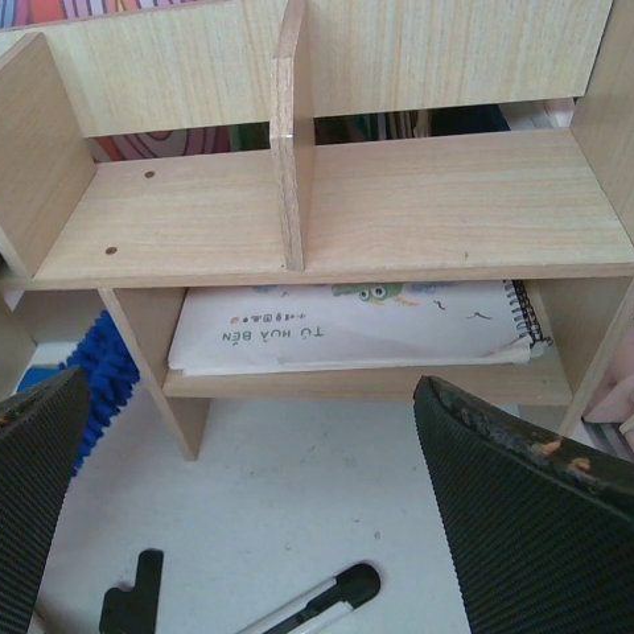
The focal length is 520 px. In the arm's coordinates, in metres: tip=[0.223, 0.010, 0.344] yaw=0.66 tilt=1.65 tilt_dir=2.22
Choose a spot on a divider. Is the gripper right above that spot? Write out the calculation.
Divider: pixel (21, 164)
Going straight down, the gripper lands: below the picture
Offset right in the picture ≈ -0.162 m
Offset up in the picture ≈ 0.220 m
Picture right, in the arm's axes = (cos(yaw), sin(yaw)) = (cos(0.66), sin(0.66)) = (0.790, 0.613)
Picture up, in the arm's axes = (-sin(yaw), cos(yaw)) = (-0.613, 0.790)
Move = offset right * picture right + offset up * picture up = -0.162 * (0.790, 0.613) + 0.220 * (-0.613, 0.790) = (-0.263, 0.074) m
New position = tip + move = (0.223, 0.010) + (-0.263, 0.074) = (-0.040, 0.084) m
Distance to move = sqrt((-0.263)^2 + 0.074^2) = 0.273 m
Lined up (within 0.02 m)? 0.273 >= 0.02, so no
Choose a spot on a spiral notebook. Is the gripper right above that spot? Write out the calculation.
Spiral notebook: pixel (341, 326)
Going straight down, the gripper lands: below the picture
Offset right in the picture ≈ 0.038 m
Offset up in the picture ≈ 0.205 m
Picture right, in the arm's axes = (cos(yaw), sin(yaw)) = (cos(0.66), sin(0.66)) = (0.790, 0.613)
Picture up, in the arm's axes = (-sin(yaw), cos(yaw)) = (-0.613, 0.790)
Move = offset right * picture right + offset up * picture up = 0.038 * (0.790, 0.613) + 0.205 * (-0.613, 0.790) = (-0.096, 0.185) m
New position = tip + move = (0.223, 0.010) + (-0.096, 0.185) = (0.127, 0.195) m
Distance to move = sqrt((-0.096)^2 + 0.185^2) = 0.208 m
Lined up (within 0.02 m)? 0.208 >= 0.02, so no
